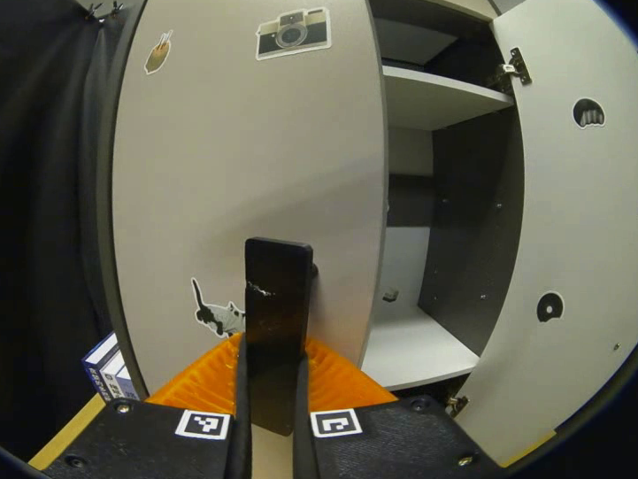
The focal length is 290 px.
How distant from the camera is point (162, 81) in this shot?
0.495 ft

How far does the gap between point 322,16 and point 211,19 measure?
0.277 feet

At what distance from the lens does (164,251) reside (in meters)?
0.174

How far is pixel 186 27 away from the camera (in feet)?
0.453

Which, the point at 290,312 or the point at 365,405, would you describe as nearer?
the point at 365,405

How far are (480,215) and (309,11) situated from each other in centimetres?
40.4

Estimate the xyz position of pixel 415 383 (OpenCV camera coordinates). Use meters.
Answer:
(0.151, 0.241, 0.353)

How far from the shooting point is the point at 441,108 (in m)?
0.355

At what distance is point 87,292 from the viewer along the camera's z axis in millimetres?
607

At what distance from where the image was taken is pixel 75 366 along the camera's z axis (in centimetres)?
51.6

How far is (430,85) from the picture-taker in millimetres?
267

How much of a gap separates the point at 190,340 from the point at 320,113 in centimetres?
19.5

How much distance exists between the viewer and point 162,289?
0.593 feet

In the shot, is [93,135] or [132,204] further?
[93,135]

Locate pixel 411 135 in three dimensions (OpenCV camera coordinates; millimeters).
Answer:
(196, -228, 516)

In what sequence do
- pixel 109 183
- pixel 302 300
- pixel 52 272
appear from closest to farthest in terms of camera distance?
pixel 302 300, pixel 109 183, pixel 52 272

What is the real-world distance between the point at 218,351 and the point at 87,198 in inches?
29.02

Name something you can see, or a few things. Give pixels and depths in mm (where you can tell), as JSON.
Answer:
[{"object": "cat sticker", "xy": [219, 317], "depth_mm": 173}, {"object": "yellowish floor", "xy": [65, 443]}, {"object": "small brown sticker", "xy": [157, 53], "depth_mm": 147}, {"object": "metal hinge", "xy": [511, 71]}, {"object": "blue-and-white box", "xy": [97, 364], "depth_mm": 348}]
